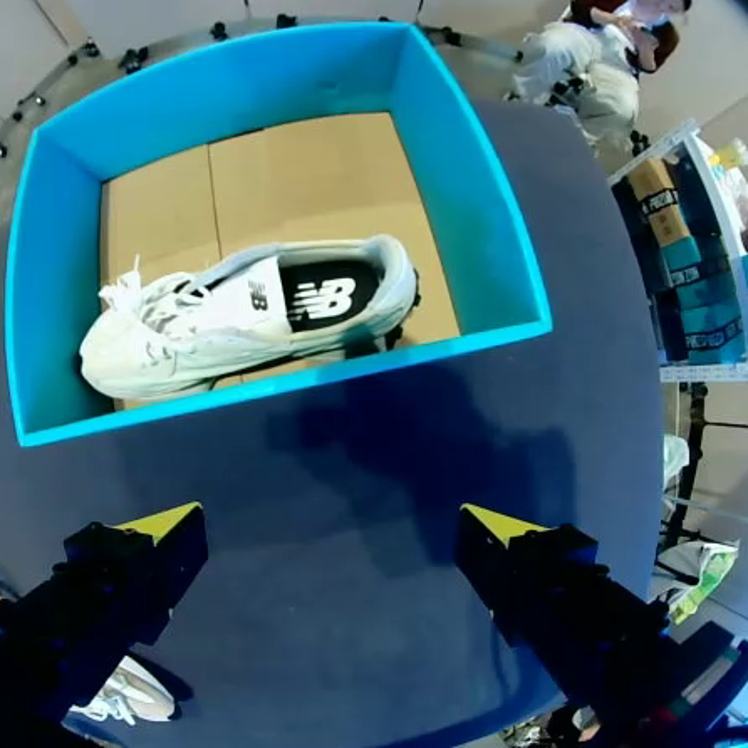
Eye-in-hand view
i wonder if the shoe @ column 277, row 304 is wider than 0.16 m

nope

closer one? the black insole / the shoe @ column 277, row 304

shoe

